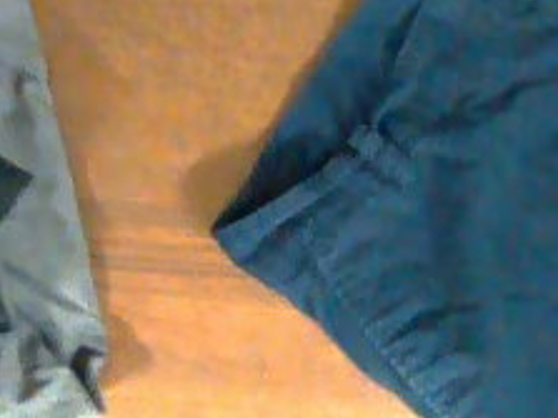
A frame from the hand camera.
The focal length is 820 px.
What is the depth value of the spot at pixel (23, 391)? Answer: 37.3 cm from the camera.
What is the depth value of the spot at pixel (13, 26)? Answer: 39.2 cm from the camera.
What is the depth value of the spot at pixel (306, 351)? Answer: 41.8 cm from the camera.
